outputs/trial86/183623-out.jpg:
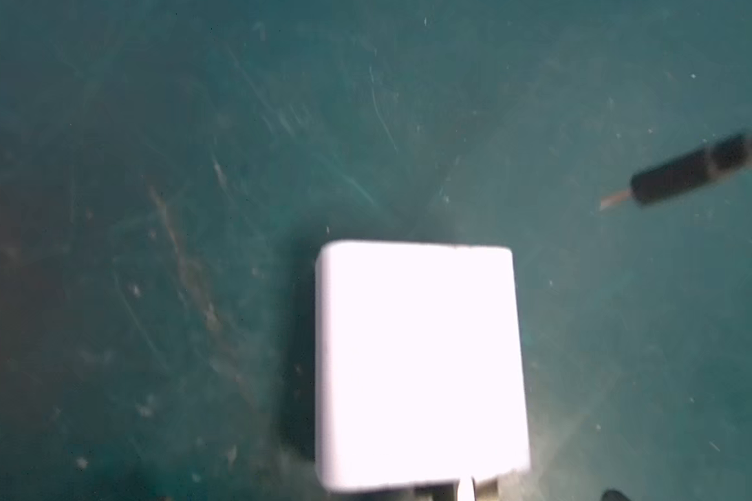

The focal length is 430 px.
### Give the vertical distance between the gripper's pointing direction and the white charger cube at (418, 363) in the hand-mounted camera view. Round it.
Jog 1 inch up.

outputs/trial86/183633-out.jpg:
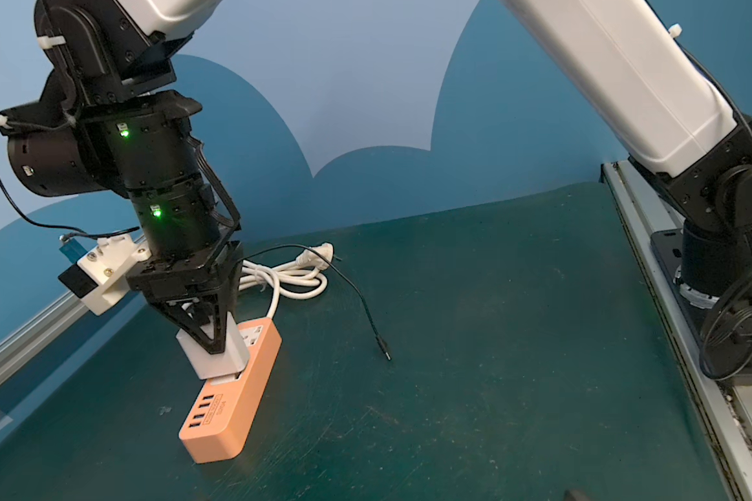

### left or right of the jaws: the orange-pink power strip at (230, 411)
Left!

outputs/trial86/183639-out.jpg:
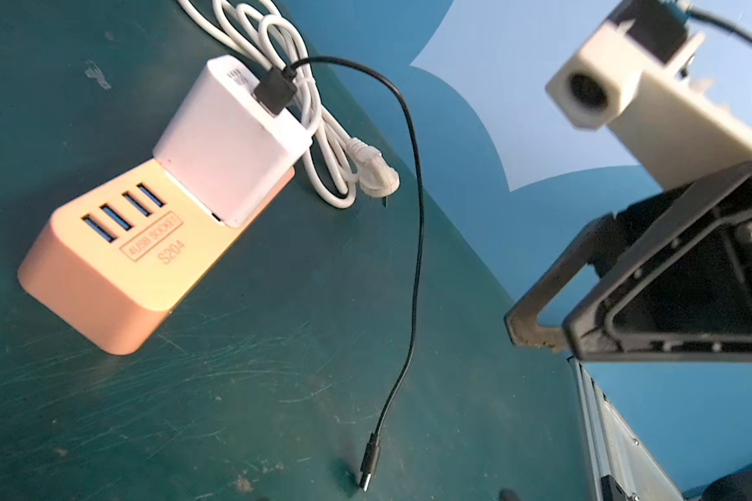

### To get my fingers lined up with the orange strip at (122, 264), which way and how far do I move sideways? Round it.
I'd say 4 inches left.

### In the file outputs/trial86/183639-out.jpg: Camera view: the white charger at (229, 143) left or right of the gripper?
It's left for the white charger at (229, 143).

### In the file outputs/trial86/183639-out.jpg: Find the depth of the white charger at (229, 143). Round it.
7 inches from the camera.

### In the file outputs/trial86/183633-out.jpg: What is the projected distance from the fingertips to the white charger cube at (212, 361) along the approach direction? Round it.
10 inches forward.

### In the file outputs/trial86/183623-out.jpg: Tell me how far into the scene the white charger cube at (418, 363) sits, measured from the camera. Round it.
Roughly 4 inches.

